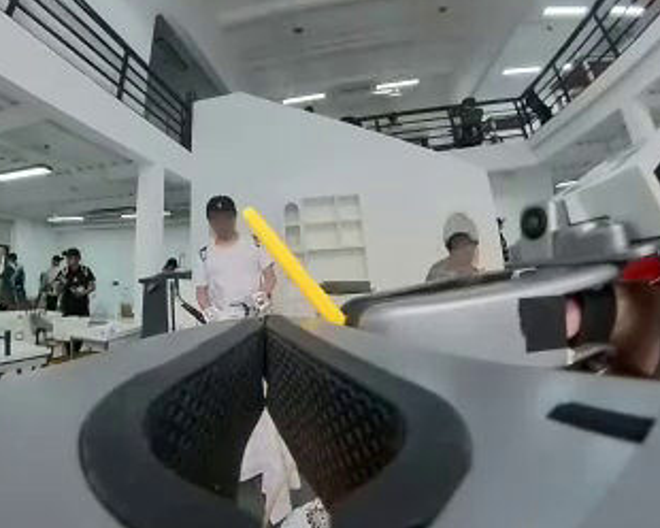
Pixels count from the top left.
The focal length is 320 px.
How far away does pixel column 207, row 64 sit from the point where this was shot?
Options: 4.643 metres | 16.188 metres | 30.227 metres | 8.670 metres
4.643 metres

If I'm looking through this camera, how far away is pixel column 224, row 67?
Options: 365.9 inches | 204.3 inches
204.3 inches

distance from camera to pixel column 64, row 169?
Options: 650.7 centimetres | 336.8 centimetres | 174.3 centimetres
336.8 centimetres

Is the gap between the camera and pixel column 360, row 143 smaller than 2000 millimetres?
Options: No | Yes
No

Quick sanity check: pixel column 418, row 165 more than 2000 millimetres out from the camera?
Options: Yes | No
Yes

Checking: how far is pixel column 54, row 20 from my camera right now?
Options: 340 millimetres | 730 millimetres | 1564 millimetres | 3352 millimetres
1564 millimetres

